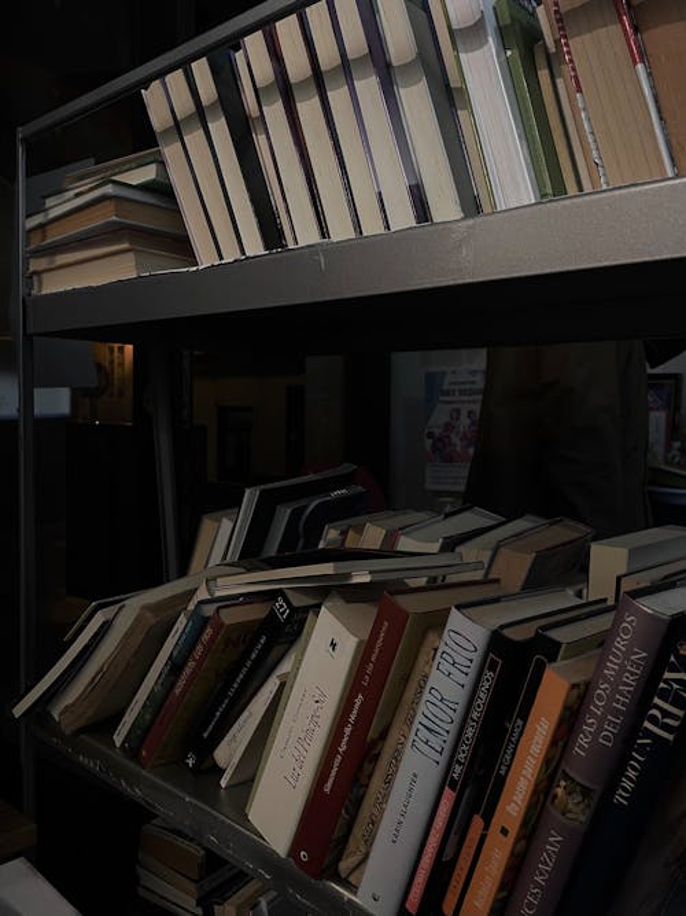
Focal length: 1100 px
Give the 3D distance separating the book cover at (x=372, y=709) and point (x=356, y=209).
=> about 43.6 centimeters
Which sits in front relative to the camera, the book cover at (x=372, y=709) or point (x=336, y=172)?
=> the book cover at (x=372, y=709)
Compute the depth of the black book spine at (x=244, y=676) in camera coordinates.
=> about 97.0 centimeters
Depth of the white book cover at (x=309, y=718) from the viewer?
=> about 87.3 centimeters
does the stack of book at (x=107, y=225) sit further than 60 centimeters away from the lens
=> yes
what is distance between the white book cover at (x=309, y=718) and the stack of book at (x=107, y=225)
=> about 57.0 centimeters
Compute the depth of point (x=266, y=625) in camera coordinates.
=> about 95.9 centimeters
